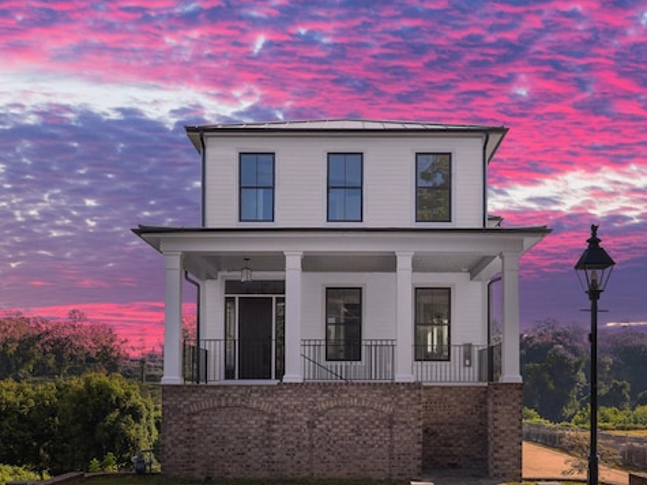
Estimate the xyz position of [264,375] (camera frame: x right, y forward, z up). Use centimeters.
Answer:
(-168, 2640, -382)

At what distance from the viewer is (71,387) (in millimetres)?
32434

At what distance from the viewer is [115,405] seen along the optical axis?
3202 centimetres

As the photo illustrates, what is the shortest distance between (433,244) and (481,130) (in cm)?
419

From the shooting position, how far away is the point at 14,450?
32593 millimetres

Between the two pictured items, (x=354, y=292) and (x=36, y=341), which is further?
(x=36, y=341)

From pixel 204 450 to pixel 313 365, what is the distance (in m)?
4.53

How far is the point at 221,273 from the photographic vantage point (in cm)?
2645

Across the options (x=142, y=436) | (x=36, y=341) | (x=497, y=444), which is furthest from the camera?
(x=36, y=341)

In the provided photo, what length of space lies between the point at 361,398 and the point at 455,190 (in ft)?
21.4

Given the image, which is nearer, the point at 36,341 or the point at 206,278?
the point at 206,278

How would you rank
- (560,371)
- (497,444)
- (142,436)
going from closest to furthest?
(497,444) → (142,436) → (560,371)

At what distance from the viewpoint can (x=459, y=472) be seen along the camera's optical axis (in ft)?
78.8

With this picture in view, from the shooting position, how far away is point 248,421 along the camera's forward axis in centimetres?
2231

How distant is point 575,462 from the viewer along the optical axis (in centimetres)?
2610

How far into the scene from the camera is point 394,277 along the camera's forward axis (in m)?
26.3

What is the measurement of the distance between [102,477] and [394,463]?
7.10 m

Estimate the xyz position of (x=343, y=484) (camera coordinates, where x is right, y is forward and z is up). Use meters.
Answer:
(0.47, 20.96, -5.52)

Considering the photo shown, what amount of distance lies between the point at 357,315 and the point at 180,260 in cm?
599

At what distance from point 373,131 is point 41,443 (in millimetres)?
17042

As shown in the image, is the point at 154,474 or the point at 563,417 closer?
the point at 154,474

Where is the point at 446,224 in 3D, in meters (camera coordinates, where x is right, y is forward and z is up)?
(3.35, 25.11, 0.50)

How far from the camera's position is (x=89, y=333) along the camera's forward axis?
65.3 m
